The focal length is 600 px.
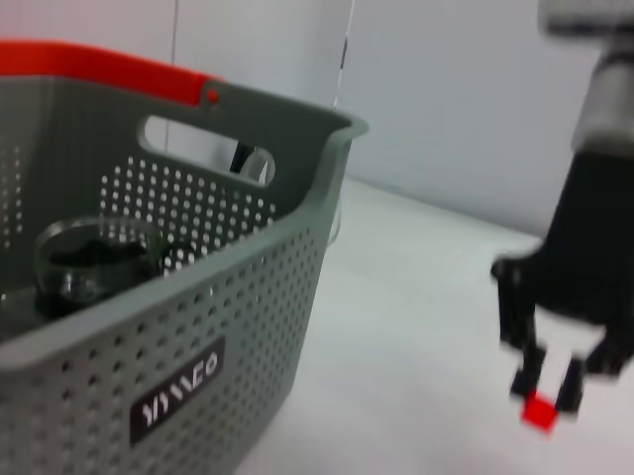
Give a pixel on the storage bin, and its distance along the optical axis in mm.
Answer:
(199, 326), 238 mm

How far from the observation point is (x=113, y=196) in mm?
460

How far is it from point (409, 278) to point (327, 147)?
0.35 meters

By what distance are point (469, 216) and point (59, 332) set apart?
0.77 meters

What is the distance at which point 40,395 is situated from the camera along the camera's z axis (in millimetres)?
174

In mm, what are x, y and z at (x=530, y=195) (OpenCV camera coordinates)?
(310, -64, 854)

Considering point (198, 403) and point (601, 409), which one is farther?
point (601, 409)

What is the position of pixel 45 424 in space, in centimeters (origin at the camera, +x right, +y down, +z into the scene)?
(-7.8, 5.4, 18.0)

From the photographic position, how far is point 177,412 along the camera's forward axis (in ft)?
0.80

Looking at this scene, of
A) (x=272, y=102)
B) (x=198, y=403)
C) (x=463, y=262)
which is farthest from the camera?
(x=463, y=262)

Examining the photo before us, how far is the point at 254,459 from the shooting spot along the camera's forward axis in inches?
13.68

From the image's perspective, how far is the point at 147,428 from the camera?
0.745 ft

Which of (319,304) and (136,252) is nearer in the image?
(136,252)

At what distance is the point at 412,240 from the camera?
736 mm

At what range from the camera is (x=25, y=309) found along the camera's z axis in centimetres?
44.8

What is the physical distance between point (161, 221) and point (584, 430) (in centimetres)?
34.1

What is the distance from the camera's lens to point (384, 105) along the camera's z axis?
2.916 feet

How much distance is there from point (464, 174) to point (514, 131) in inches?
3.57
